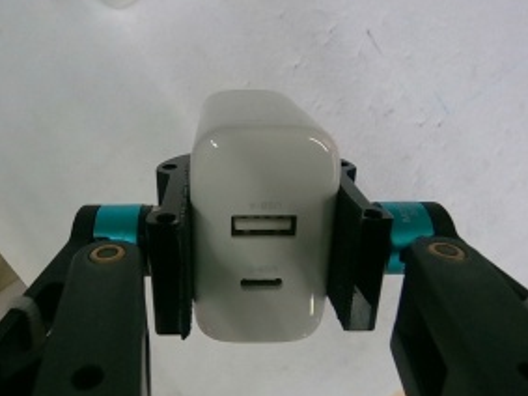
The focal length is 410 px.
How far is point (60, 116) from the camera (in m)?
0.220
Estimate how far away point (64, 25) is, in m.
0.215
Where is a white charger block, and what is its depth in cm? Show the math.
Position in the image: (265, 167)
Opposite edges: (193, 215), (333, 215)
Size in the image = 333 − 193 = 140 px
True size ≈ 3.2 cm
Depth = focal length × true size ÷ size in the image = 410 × 3.2 ÷ 140 = 9.4 cm
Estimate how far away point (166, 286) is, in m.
0.084
